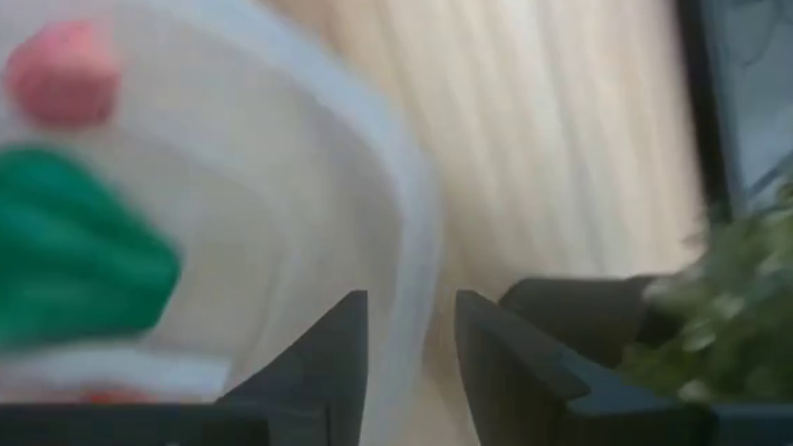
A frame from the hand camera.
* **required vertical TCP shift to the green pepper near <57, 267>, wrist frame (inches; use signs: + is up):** 0.4
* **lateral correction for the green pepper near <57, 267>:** left
